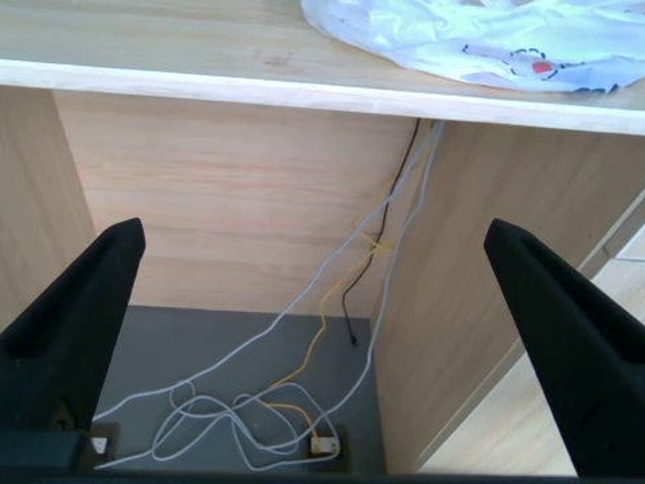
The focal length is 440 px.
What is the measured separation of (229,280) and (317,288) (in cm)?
24.8

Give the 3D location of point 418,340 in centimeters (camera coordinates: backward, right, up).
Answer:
(-93.7, 20.1, -21.2)

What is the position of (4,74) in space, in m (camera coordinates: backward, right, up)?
(-0.319, -0.251, 0.133)

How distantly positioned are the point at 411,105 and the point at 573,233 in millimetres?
282

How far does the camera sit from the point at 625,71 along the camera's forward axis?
36.8 centimetres

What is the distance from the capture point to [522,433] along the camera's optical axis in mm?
756

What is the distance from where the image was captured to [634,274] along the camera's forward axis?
46.9 cm

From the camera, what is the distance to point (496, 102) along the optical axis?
35.4 centimetres

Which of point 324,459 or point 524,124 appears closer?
point 524,124

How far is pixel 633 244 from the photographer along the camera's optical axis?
1.444 feet

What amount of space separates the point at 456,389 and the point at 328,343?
0.56 metres

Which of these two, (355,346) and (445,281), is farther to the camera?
(355,346)

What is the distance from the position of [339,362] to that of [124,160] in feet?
2.59

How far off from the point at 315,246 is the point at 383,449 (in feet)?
1.82

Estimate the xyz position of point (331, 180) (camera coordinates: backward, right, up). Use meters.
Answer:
(-0.920, 0.015, 0.127)

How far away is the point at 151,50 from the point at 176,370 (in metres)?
1.01

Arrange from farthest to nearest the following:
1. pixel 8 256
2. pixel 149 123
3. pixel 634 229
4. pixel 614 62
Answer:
pixel 149 123
pixel 8 256
pixel 634 229
pixel 614 62

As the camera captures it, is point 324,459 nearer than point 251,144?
No

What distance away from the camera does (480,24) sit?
0.34m

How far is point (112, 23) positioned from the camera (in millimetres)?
365

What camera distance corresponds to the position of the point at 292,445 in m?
1.09

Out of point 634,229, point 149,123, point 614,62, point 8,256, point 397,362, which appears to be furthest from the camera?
point 397,362

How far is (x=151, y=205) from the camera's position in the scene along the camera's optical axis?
0.96 meters
